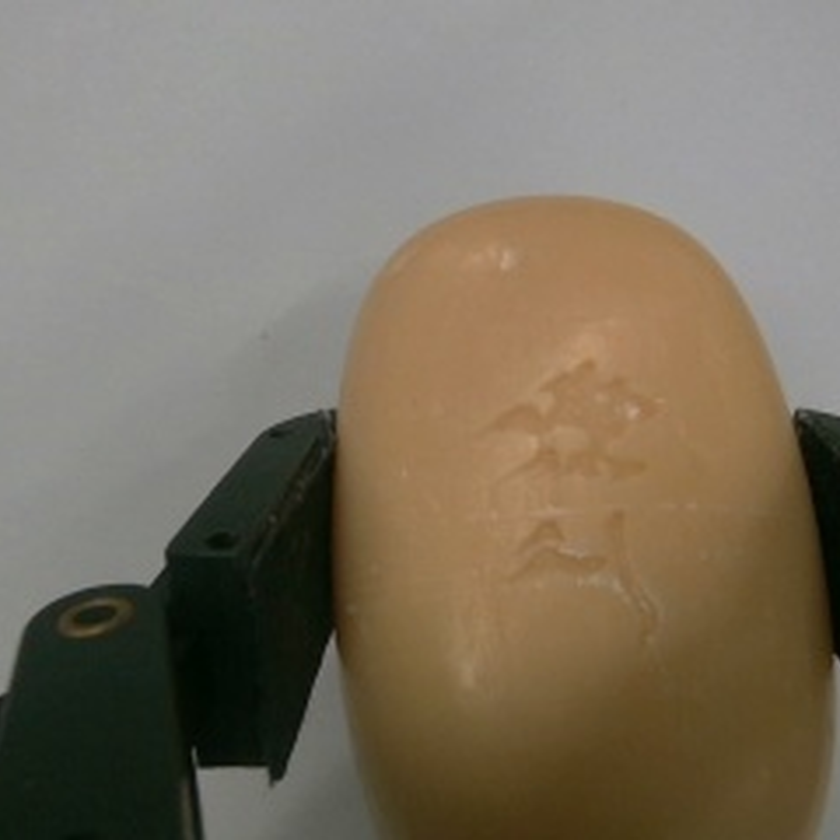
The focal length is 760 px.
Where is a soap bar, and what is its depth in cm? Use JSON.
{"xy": [582, 596], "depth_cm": 7.4}
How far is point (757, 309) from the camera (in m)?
0.16
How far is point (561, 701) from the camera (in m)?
0.07
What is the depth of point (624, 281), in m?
0.09
